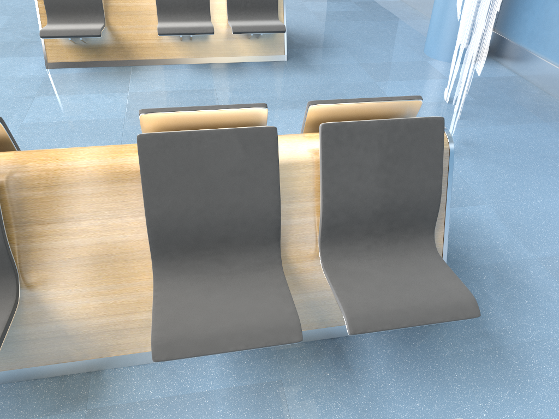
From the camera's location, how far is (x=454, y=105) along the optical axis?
4.13m

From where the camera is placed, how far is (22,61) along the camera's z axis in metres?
4.60

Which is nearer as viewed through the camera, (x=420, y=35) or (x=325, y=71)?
(x=325, y=71)

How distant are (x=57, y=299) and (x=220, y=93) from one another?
2717mm

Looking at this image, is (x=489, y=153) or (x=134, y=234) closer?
(x=134, y=234)

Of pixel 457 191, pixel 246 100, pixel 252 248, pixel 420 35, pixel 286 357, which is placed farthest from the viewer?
pixel 420 35

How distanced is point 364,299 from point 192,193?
0.72m

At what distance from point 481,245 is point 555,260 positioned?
375mm

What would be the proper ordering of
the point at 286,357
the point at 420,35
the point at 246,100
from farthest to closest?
the point at 420,35, the point at 246,100, the point at 286,357

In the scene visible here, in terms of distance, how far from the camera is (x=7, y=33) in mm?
5273

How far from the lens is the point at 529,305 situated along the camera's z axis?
7.51 feet

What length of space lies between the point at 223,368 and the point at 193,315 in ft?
1.37

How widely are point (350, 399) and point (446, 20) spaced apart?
4.18 m

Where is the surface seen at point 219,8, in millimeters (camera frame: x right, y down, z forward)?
(-570, -1920, 4620)

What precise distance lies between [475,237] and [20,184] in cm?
225

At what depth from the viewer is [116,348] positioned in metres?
1.92

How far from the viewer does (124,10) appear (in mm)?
4468

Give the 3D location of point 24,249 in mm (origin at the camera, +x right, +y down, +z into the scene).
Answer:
(-917, 144, 1743)

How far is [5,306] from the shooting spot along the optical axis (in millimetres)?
1680

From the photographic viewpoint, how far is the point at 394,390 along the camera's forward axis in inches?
74.9

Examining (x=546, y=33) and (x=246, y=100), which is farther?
(x=546, y=33)

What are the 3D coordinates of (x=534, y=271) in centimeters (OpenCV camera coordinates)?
(131, 32, 248)

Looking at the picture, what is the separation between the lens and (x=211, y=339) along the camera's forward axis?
62.0 inches
